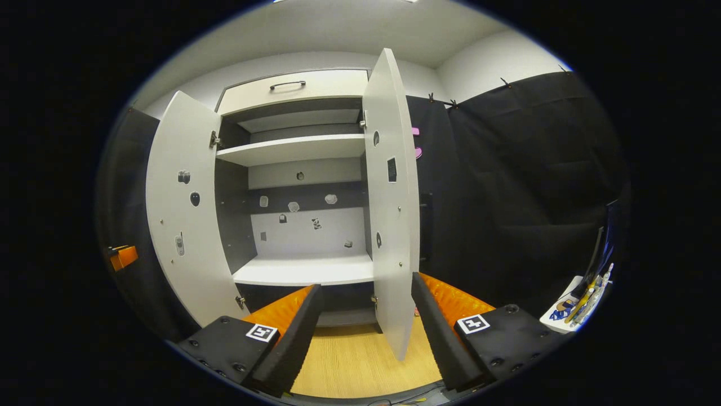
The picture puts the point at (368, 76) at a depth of 42.5 centimeters.
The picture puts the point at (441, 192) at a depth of 98.5 centimeters.
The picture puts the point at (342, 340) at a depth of 48.2 centimeters.
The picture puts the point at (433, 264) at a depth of 100.4 centimeters.
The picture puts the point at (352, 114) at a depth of 56.6 centimeters.
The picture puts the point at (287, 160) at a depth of 63.4 centimeters.
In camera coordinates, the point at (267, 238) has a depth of 67.9 centimeters.
